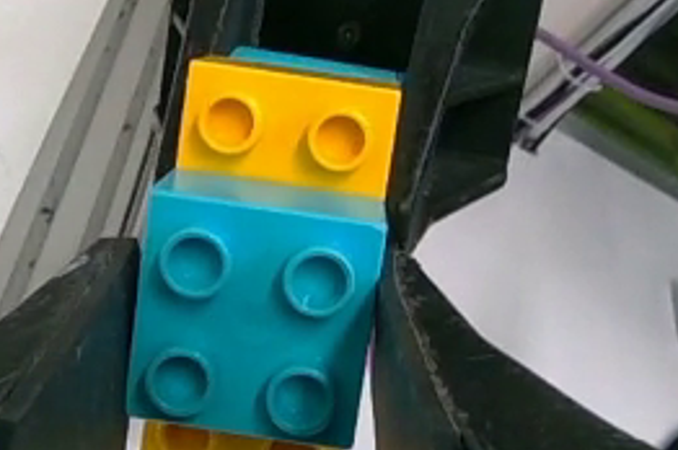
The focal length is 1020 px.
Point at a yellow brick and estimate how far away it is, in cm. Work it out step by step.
Position in the image: (278, 125)
Edge pixels: (185, 111), (392, 143)
Size in pixels = sqrt((392 - 185)^2 + (143 - 111)^2) = 209 px
Real size ≈ 3.1 cm
Distance from the camera = focal length * real size / size in pixels = 1020 * 3.1 / 209 = 15.1 cm
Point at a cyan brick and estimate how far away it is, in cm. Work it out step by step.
Position in the image: (260, 272)
Edge pixels: (235, 433), (273, 185)
Size in pixels = sqrt((273 - 235)^2 + (433 - 185)^2) = 251 px
Real size ≈ 3.4 cm
Distance from the camera = focal length * real size / size in pixels = 1020 * 3.4 / 251 = 13.8 cm
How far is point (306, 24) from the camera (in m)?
0.235
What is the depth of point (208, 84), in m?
0.151
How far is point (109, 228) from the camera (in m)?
0.591
